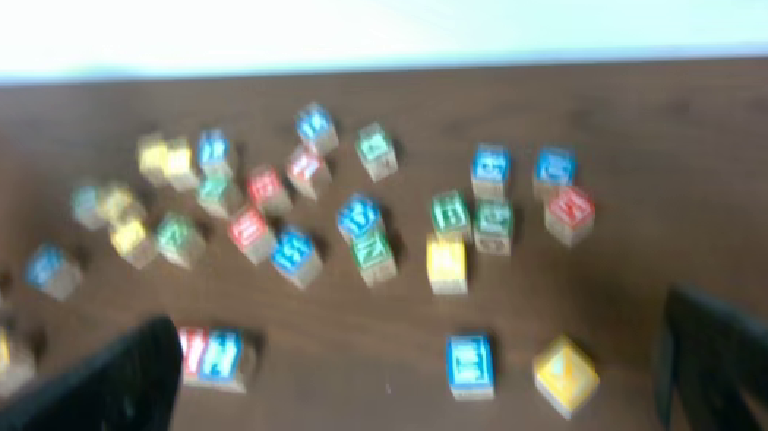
Query: Still short of the yellow block located at column 445, row 249 after the jaws advance 6.7 inches straight ahead?
Result: yes
Query: Still short of the blue block located at column 556, row 167 after the jaws advance 5 inches straight ahead?
Result: yes
Query: The blue block located at column 556, row 167 sits on which side of the fingers, left or right?
Result: right
Query: Is the yellow block located at column 445, row 249 leftwards compared to the claw?
Result: no
